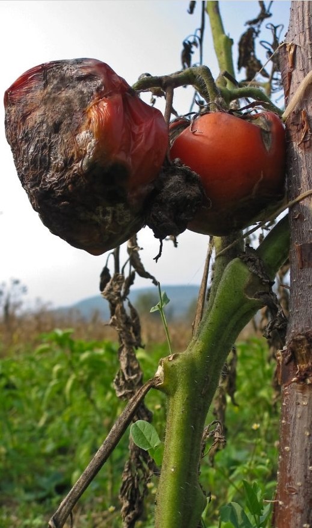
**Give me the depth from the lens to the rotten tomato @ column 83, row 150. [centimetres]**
35.6 cm.

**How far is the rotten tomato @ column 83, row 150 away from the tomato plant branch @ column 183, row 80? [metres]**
0.077 m.

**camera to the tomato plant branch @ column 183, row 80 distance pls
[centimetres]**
40.4 cm.

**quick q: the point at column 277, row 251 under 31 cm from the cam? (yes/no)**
No.

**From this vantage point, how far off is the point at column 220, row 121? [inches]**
15.2 in.

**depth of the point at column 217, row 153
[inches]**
15.0 in.

